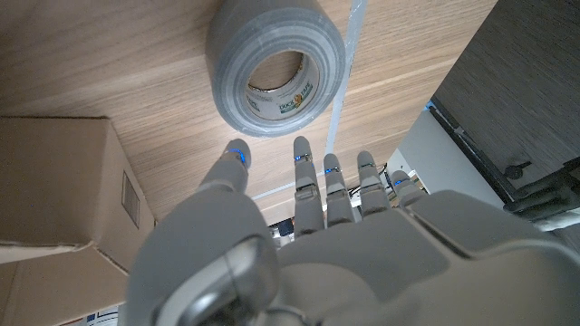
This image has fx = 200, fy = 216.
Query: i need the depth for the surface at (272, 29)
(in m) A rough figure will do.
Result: 0.16 m
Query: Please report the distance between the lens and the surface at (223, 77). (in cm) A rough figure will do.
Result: 17 cm
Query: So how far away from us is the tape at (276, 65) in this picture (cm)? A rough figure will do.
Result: 24 cm
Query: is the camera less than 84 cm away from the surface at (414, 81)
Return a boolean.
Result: true
